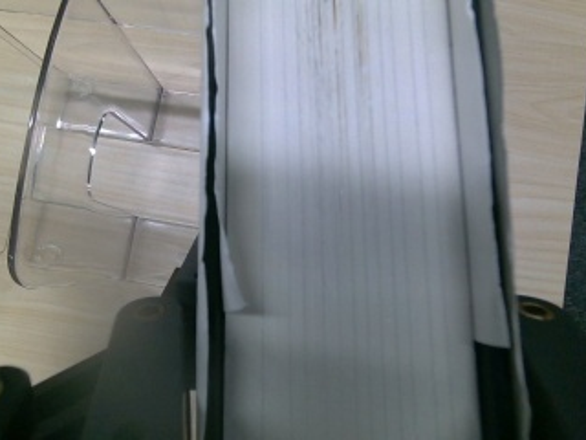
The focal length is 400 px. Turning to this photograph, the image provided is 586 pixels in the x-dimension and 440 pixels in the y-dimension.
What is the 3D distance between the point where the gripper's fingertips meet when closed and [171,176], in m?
0.201

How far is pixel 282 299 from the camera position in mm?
68

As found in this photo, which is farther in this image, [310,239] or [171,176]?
[171,176]

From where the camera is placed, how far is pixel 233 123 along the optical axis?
7.0 cm

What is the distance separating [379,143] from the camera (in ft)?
0.227

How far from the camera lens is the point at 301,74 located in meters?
0.071

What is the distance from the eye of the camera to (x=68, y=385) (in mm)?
63

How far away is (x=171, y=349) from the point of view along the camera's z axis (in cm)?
6.5

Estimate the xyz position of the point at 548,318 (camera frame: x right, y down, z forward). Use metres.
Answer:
(0.046, 0.018, 0.073)

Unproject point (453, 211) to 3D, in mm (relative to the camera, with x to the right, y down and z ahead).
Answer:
(27, -1, 67)

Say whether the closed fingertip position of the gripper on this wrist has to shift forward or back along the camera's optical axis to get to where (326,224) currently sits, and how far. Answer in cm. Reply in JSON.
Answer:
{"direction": "back", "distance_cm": 4.4}

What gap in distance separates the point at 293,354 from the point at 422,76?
0.173ft

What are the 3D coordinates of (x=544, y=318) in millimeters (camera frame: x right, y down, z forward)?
(46, 18, 73)

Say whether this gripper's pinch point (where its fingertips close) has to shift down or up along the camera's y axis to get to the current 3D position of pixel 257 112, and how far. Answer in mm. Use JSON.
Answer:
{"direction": "up", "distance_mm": 25}

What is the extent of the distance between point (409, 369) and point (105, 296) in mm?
266

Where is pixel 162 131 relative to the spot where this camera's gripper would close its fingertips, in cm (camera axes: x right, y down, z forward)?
(-10.1, -7.2, 17.7)

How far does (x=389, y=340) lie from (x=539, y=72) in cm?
30.8

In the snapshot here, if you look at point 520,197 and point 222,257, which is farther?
point 520,197

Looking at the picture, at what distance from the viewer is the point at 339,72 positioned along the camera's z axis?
0.071m

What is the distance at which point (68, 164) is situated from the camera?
0.875 feet

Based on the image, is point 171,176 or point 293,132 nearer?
point 293,132

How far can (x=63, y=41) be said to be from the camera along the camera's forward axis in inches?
6.50

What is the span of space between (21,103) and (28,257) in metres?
0.177

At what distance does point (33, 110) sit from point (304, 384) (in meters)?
0.156
